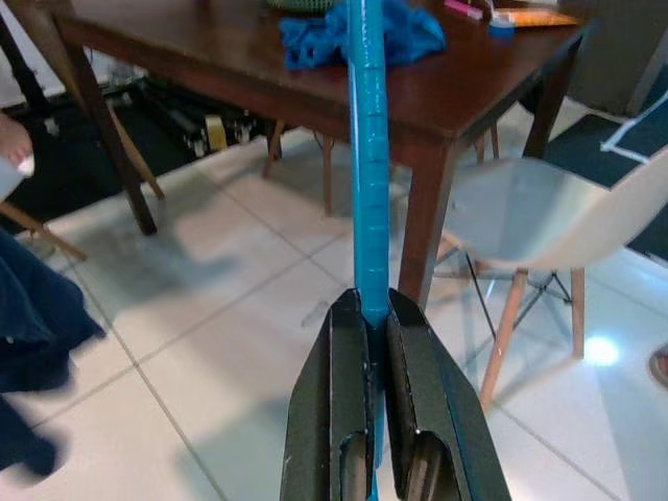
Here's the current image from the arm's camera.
The picture puts the surface at (x=457, y=109) at a depth of 51.9 cm.
The picture puts the surface at (x=484, y=112) at a depth of 52.0 cm.
The picture puts the surface at (x=561, y=173) at a depth of 89.9 cm.
The picture puts the surface at (x=138, y=392) at a depth of 95.4 cm.
The picture puts the surface at (x=414, y=361) at a depth of 7.6 cm.
The picture puts the surface at (x=134, y=192) at a depth of 131.7 cm.
The Euclidean distance from the surface at (x=297, y=472) to the surface at (x=138, y=392) measures 104.4 cm.
